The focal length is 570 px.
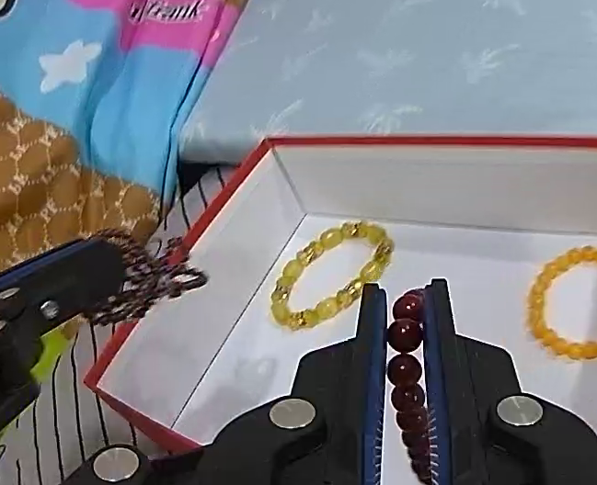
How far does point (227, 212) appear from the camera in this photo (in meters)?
0.33

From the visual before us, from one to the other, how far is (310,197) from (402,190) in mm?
69

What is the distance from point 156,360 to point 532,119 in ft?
0.81

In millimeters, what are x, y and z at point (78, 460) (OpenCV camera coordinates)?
(-134, 131, 305)

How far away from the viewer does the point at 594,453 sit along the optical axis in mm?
61

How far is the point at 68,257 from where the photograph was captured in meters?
0.17

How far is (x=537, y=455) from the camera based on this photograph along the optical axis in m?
0.06

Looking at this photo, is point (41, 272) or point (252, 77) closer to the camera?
point (41, 272)

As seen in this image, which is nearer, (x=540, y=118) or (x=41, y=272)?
(x=41, y=272)

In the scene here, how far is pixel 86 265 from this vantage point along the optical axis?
0.579 feet

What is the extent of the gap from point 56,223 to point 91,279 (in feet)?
1.03

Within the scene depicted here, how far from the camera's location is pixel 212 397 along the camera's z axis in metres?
0.30

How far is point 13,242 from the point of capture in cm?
43.3

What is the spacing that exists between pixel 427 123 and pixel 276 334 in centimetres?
15.6

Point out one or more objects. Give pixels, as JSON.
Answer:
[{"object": "dark red bracelet", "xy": [408, 372]}]

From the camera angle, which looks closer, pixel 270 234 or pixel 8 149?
pixel 270 234

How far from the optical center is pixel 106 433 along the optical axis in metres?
0.31

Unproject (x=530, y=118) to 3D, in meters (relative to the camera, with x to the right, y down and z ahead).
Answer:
(0.134, -0.071, 0.306)
